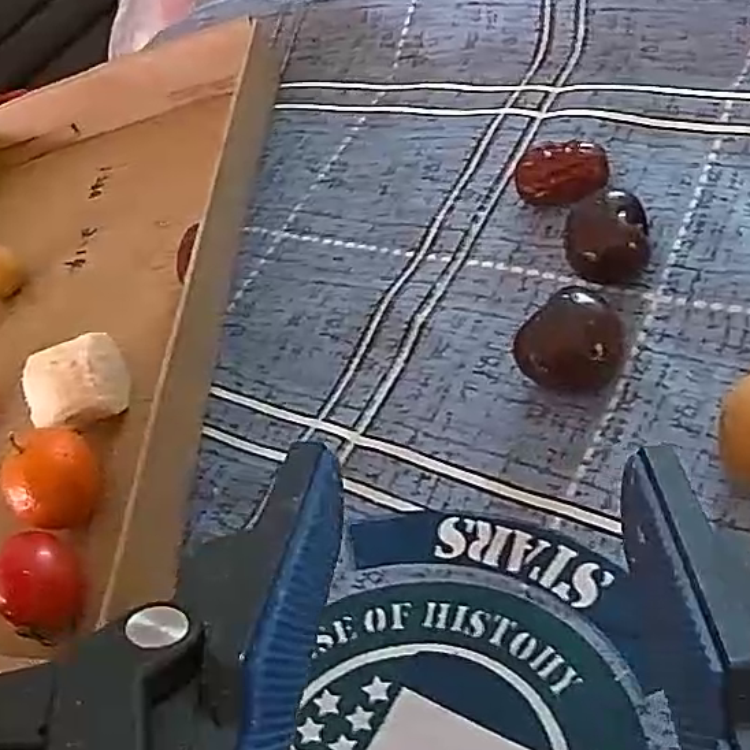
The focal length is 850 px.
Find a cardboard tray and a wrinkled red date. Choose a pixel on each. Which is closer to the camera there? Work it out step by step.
Cardboard tray: at (89, 175), depth ≈ 40.1 cm
Wrinkled red date: at (553, 175), depth ≈ 27.3 cm
Depths: 27.3 < 40.1
Closer to the camera: wrinkled red date
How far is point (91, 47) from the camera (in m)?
1.074
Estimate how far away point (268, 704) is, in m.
0.072
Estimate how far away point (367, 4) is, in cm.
39.0
